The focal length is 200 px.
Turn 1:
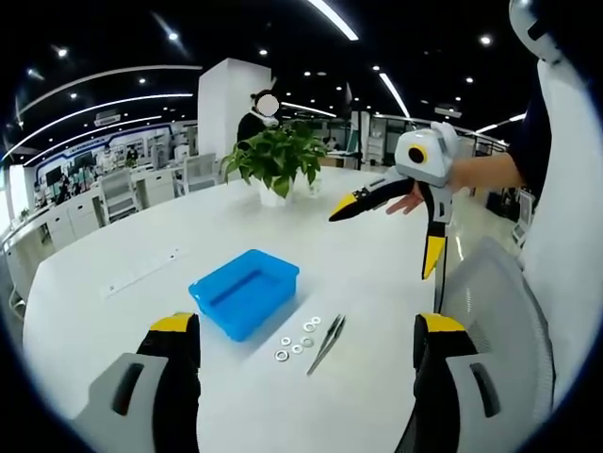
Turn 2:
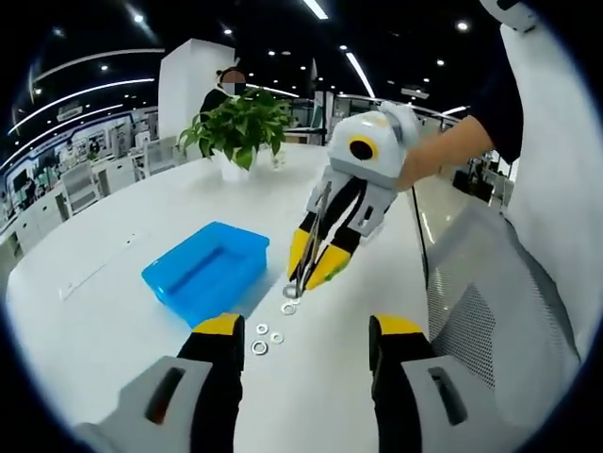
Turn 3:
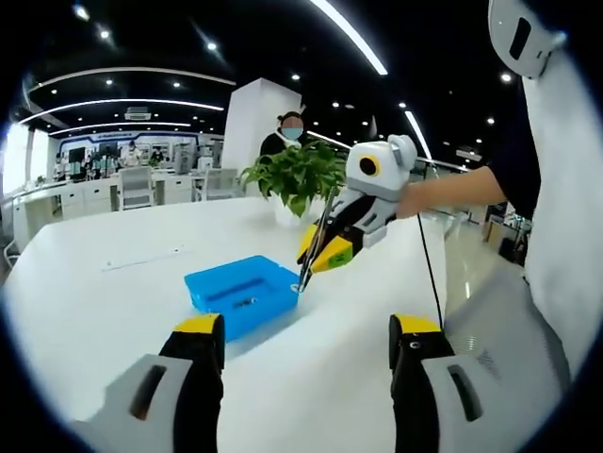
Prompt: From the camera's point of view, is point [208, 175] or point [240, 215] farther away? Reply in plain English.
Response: Point [208, 175], I'd say.

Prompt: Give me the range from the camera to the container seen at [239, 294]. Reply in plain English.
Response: The container seen at [239, 294] sits about 33.2 cm away.

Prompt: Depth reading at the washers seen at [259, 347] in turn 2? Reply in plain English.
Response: 19.0 cm or so.

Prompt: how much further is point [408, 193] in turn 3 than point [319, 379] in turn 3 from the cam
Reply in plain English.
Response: Something like 6.4 cm.

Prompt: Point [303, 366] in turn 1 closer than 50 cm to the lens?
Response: Yes.

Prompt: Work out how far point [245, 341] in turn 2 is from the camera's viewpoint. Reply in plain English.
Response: Around 19.5 cm.

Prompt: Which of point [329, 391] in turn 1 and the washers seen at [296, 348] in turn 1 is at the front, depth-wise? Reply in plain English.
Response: Pretty sure it's point [329, 391] in turn 1.

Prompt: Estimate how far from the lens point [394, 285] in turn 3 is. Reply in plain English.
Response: It's 43.1 cm away.

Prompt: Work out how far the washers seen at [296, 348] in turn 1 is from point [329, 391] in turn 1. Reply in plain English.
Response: Just about 8.2 cm.

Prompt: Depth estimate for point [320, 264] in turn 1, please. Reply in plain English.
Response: Approximately 44.5 cm.

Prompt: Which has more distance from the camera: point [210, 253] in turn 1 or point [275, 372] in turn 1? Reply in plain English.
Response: The farther one is point [210, 253] in turn 1.

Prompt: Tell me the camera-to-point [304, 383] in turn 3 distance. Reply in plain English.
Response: Looks like 18.1 cm.

